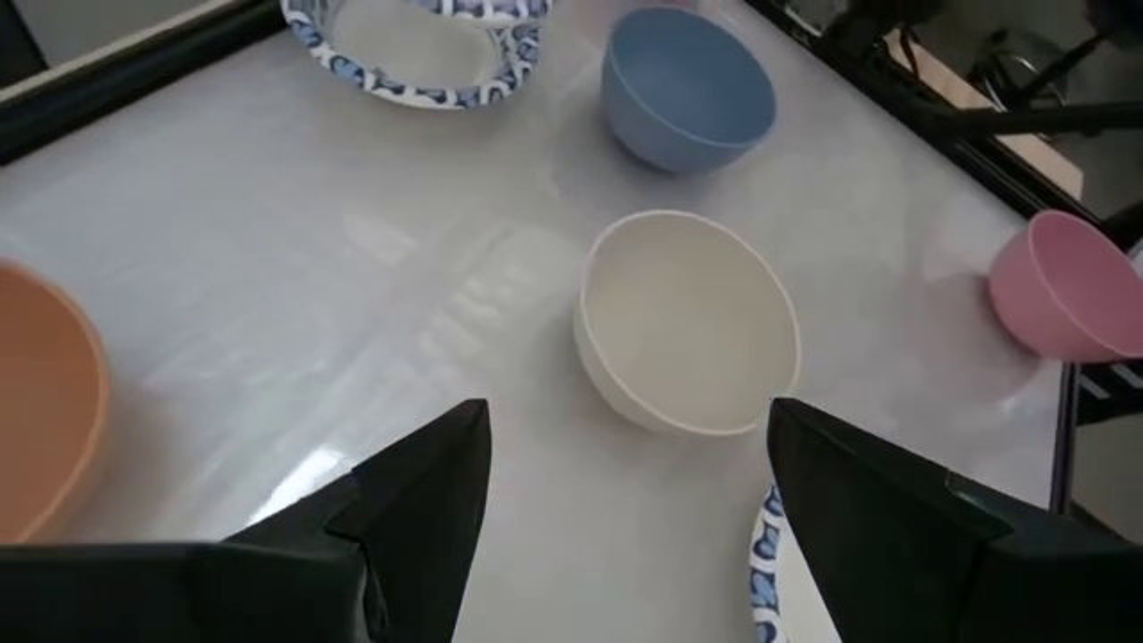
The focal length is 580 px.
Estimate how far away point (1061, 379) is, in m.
0.59
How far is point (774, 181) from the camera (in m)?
0.58
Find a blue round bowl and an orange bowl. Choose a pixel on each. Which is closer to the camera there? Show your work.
Blue round bowl: at (688, 90), depth ≈ 53.7 cm
Orange bowl: at (54, 363), depth ≈ 27.8 cm
Depths: 27.8 < 53.7
Closer to the camera: orange bowl
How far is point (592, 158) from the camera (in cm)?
50.5
